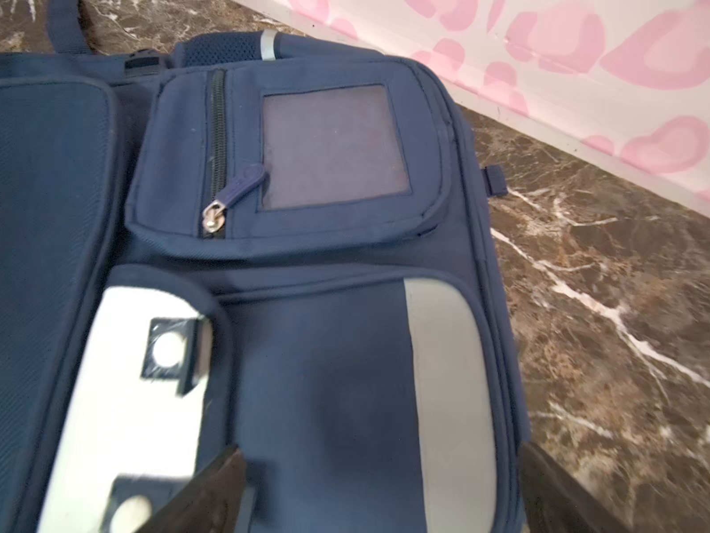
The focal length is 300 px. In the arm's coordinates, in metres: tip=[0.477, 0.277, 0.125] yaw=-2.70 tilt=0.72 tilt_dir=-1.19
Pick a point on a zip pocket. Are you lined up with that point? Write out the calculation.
Zip pocket: at (287, 152)
Where the gripper would land if it went straight down: (370, 413)
Gap right in the picture ≈ -0.049 m
Gap up in the picture ≈ 0.131 m
Picture right, in the arm's axes = (cos(yaw), sin(yaw)) = (cos(-2.70), sin(-2.70)) = (-0.904, -0.427)
Picture up, in the arm's axes = (-sin(yaw), cos(yaw)) = (0.427, -0.904)
Move = gap right × picture right + gap up × picture up = -0.049 × (-0.904, -0.427) + 0.131 × (0.427, -0.904) = (0.100, -0.098) m
New position = tip + move = (0.477, 0.277) + (0.100, -0.098) = (0.577, 0.179) m
Length of the move = √(0.100² + (-0.098)²) = 0.140 m
Lined up (within 0.02 m)? 0.140 ≥ 0.02, so no
